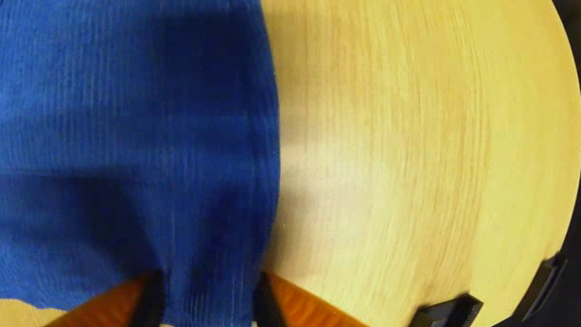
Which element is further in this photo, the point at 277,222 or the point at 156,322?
the point at 277,222

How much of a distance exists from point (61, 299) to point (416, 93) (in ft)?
0.699

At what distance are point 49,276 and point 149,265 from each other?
0.056 m

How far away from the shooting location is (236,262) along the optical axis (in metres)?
0.122

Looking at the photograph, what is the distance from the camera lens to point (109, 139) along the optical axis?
4.03 inches

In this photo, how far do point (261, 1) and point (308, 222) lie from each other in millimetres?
112

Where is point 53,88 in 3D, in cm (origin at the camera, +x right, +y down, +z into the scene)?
(-9.4, -3.6, 9.2)

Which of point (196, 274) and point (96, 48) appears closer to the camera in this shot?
point (96, 48)

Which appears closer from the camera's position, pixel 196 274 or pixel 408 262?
pixel 196 274

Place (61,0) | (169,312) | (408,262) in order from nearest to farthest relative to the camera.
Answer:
(61,0), (169,312), (408,262)

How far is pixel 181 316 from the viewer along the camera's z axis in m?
0.122

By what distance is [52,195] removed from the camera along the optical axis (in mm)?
100

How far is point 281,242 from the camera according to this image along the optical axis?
13.2cm

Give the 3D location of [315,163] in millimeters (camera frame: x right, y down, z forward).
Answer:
(11, 0, 130)

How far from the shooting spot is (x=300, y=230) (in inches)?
5.25

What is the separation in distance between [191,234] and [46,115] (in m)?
0.085

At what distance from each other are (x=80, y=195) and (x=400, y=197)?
0.146 meters

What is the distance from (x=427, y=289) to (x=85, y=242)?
189 mm

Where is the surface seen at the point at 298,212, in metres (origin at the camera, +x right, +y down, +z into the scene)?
(0.004, 0.024, 0.132)

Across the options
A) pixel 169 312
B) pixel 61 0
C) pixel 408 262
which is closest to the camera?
pixel 61 0

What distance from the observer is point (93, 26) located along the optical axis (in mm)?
92

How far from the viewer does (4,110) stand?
87 millimetres

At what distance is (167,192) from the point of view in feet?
0.367
